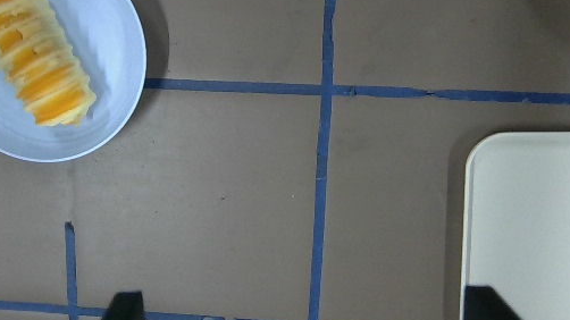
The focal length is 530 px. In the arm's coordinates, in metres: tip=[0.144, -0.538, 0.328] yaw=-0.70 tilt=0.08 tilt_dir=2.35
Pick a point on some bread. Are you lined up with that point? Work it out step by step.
Bread: at (15, 19)
Going straight down, the gripper lands at: (303, 134)
Error right in the picture ≈ -0.243 m
Error up in the picture ≈ 0.110 m
Picture right, in the arm's axes = (cos(yaw), sin(yaw)) = (cos(-0.70), sin(-0.70)) = (0.765, -0.644)
Picture up, in the arm's axes = (-sin(yaw), cos(yaw)) = (0.644, 0.765)
Move = error right × picture right + error up × picture up = -0.243 × (0.765, -0.644) + 0.110 × (0.644, 0.765) = (-0.115, 0.241) m
Target = tip + move = (0.144, -0.538) + (-0.115, 0.241) = (0.029, -0.297) m
Distance to move = √((-0.115)² + 0.241²) = 0.267 m
Lined up (within 0.02 m)? 0.267 ≥ 0.02, so no
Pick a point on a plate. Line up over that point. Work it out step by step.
Plate: at (98, 18)
Going straight down, the gripper lands at: (303, 134)
Error right in the picture ≈ -0.187 m
Error up in the picture ≈ 0.112 m
Picture right, in the arm's axes = (cos(yaw), sin(yaw)) = (cos(-0.70), sin(-0.70)) = (0.765, -0.644)
Picture up, in the arm's axes = (-sin(yaw), cos(yaw)) = (0.644, 0.765)
Move = error right × picture right + error up × picture up = -0.187 × (0.765, -0.644) + 0.112 × (0.644, 0.765) = (-0.071, 0.206) m
Target = tip + move = (0.144, -0.538) + (-0.071, 0.206) = (0.073, -0.332) m
Distance to move = √((-0.071)² + 0.206²) = 0.218 m
Lined up already (within 0.02 m)? 0.218 ≥ 0.02, so no
